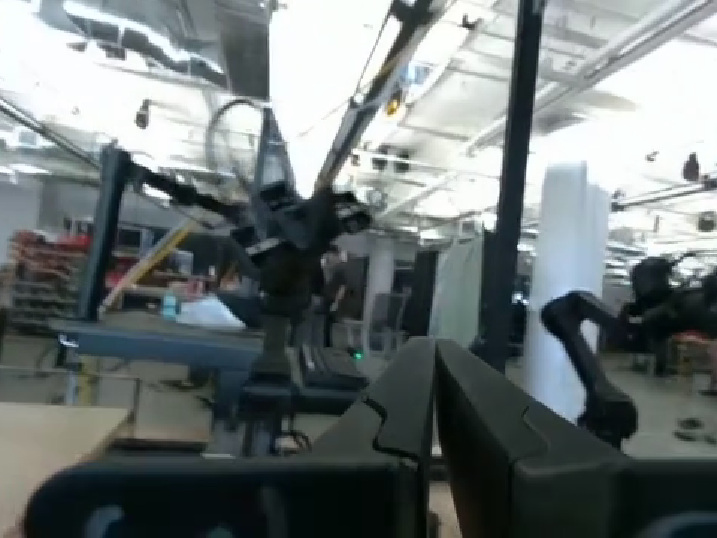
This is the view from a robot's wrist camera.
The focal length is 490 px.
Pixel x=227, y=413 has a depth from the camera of 0.87 m.
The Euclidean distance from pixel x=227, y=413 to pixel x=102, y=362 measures 0.32 m.
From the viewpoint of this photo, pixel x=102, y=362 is 1.00 m away.
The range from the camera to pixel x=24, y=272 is 3.93 m.
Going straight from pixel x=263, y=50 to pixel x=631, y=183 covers 3.52 m.
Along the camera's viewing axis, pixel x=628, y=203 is 4.53 m out.
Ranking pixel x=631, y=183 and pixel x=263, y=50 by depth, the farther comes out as pixel x=631, y=183.
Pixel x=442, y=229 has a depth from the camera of 4.86 m.
